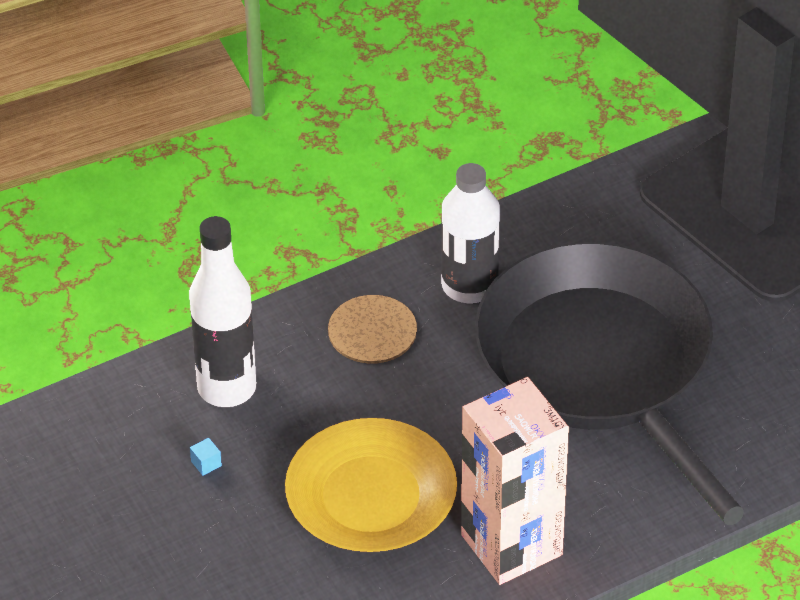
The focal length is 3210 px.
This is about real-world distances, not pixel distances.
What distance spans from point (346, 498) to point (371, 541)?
0.216 ft

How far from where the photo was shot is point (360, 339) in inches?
129.35

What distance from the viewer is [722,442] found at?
3.195 metres

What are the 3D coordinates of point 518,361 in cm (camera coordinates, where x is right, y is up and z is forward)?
(12.1, -6.3, 326.4)

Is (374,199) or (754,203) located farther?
(374,199)

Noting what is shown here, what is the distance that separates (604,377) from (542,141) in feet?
4.259

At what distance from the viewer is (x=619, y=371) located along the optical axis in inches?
128.09

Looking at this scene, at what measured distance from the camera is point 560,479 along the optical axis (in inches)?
118.52

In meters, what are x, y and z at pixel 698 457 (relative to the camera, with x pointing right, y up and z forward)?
(0.289, -0.153, 3.111)

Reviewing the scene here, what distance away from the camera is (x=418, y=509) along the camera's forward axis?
313.3 cm

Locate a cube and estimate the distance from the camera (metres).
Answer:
(205, 456), 3.160 metres

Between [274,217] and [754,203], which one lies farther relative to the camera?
[274,217]

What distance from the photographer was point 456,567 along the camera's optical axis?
3093 mm

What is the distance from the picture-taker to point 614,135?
4.518m

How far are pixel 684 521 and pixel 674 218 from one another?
399 millimetres

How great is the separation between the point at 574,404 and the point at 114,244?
1303 mm

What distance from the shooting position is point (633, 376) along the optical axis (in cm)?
324.9

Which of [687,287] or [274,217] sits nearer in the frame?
[687,287]
